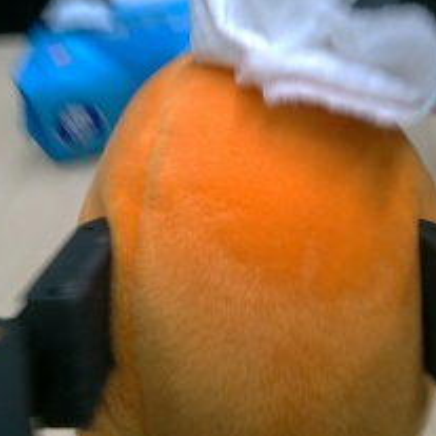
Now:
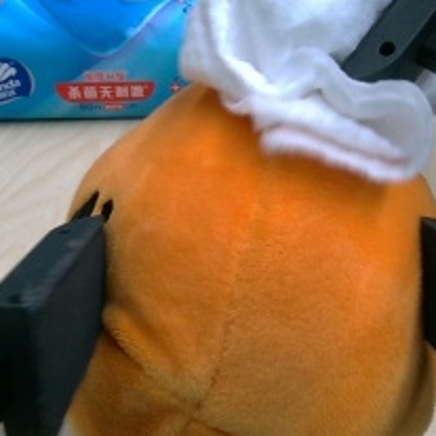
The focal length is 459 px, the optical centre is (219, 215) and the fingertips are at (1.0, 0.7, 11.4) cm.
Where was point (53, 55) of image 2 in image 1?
[116, 91]
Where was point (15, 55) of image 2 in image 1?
[85, 99]
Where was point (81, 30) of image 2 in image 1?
[137, 63]
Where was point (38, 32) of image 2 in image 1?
[102, 74]
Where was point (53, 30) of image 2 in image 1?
[114, 69]
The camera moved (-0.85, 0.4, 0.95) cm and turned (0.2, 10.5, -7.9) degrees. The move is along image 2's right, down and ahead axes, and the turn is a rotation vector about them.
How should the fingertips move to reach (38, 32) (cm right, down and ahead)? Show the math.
Same point in image 1: (102, 74)
Lens distortion: small
With the camera's turn undone = (102, 74) rotated by (-0.2, -10.5, 7.9) degrees = (30, 45)
Shift in y = 45 - 32 = 13 px
Pixels from centre = 45 - 215 = -170 px
Depth = (focal length * move down - pixels from centre * move ahead) / shift = (459 * 0.4 - (-170) * 0.95) / 13 = (183.6 - (-161.5)) / 13 = 345.1 / 13 = 26.5 cm
Right of the camera = (x - centre x) * depth / focal length = (38 - 219) * 26.5 / 459 = -10.4 cm
Down from the camera = (y - centre y) * depth / focal length = (32 - 215) * 26.5 / 459 = -10.6 cm
From the fingertips = (right, down, depth) - fingertips = (-10.4, -10.6, 26.5) - (1.0, 0.7, 11.4) = (-11.4, -11.3, 15.1) cm
Would the fingertips close on that exact spot? no
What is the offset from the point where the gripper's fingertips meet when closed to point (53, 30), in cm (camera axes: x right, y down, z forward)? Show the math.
Same point in image 1: (114, 69)
Lens distortion: small
With the camera's turn undone = (114, 69) rotated by (-0.2, -10.5, 7.9) degrees = (44, 43)
Shift in y = 43 - 30 = 13 px
Pixels from centre = 43 - 215 = -172 px
Depth = (focal length * move down - pixels from centre * move ahead) / shift = (459 * 0.4 - (-172) * 0.95) / 13 = (183.6 - (-163.4)) / 13 = 347 / 13 = 26.7 cm
Right of the camera = (x - centre x) * depth / focal length = (53 - 219) * 26.7 / 459 = -9.7 cm
Down from the camera = (y - centre y) * depth / focal length = (30 - 215) * 26.7 / 459 = -10.8 cm
From the fingertips = (right, down, depth) - fingertips = (-9.7, -10.8, 26.7) - (1.0, 0.7, 11.4) = (-10.7, -11.5, 15.3) cm
Would the fingertips close on that exact spot? no
